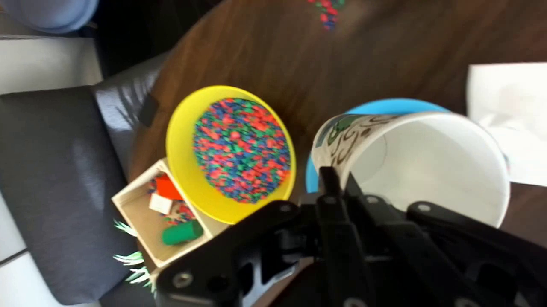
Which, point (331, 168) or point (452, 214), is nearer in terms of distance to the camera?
point (452, 214)

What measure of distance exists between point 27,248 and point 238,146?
159.3cm

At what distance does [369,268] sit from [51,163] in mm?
1563

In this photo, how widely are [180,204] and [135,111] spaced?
3.312 ft

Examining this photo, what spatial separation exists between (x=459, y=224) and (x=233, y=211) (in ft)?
1.091

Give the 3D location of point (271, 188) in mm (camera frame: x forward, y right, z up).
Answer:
(404, -6, -44)

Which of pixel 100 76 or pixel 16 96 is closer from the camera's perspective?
pixel 16 96

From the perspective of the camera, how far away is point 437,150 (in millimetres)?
192

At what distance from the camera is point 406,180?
8.61 inches

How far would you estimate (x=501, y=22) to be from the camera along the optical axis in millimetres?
294

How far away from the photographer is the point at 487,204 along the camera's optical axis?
0.533ft

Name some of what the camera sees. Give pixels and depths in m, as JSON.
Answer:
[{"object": "yellow bowl", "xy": [181, 140], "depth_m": 0.414}]

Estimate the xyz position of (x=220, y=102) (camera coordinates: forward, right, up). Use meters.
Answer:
(0.393, -0.070, 0.066)

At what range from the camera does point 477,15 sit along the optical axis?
299mm

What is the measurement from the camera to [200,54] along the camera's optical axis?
428 millimetres

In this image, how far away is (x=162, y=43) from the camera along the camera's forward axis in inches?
66.19

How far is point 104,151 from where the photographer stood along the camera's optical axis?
1451 millimetres

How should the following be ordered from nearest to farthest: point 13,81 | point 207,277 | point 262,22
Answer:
point 207,277 → point 262,22 → point 13,81
